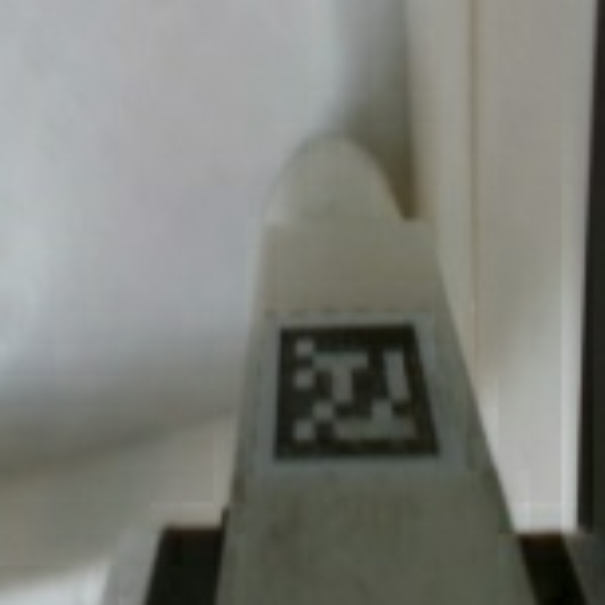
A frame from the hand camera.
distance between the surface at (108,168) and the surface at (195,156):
1.9 cm
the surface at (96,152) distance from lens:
14.0 cm
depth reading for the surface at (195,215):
14.4 cm
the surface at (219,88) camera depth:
13.7 cm
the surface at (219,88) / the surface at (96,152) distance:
2.9 cm
